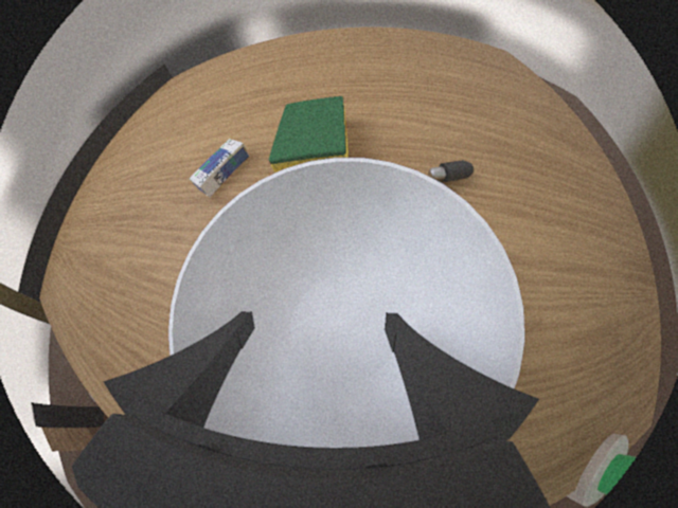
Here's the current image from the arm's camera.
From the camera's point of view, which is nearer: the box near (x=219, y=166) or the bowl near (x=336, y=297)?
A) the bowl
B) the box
A
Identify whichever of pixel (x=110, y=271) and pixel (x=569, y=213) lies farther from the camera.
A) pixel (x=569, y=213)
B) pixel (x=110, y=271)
B
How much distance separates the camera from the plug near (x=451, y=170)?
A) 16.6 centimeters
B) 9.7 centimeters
A
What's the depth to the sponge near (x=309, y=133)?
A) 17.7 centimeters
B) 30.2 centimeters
A
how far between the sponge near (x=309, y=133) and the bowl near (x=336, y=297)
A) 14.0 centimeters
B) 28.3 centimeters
A
